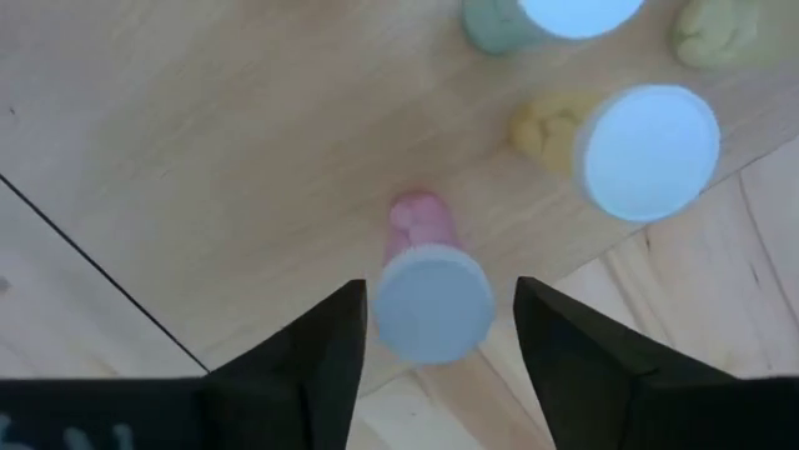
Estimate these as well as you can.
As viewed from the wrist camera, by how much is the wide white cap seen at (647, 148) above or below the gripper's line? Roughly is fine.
Up 0.04 m.
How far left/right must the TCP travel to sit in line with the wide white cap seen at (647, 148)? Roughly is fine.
Right 0.04 m.
